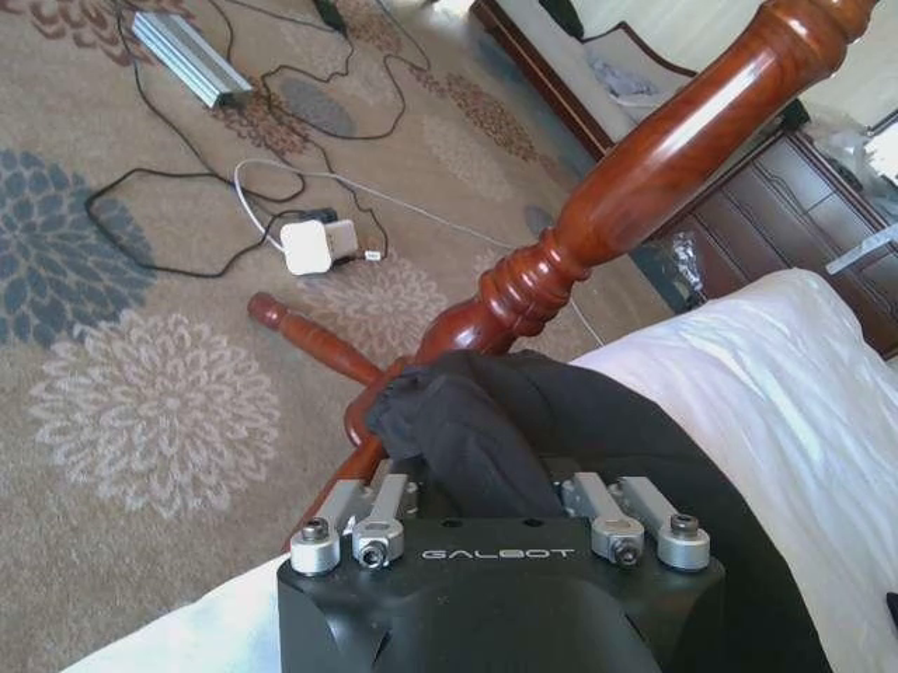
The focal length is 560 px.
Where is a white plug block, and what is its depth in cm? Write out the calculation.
Pixel: (313, 244)
Edge pixels: (317, 221), (321, 273)
Span in pixels = √((321 - 317)² + (273 - 221)²) = 52 px
True span ≈ 10.2 cm
Distance = focal length · true span / span in pixels = 560 · 10.2 / 52 = 109.8 cm
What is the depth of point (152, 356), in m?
0.827
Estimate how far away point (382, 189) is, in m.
1.570
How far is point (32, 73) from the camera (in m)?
0.994
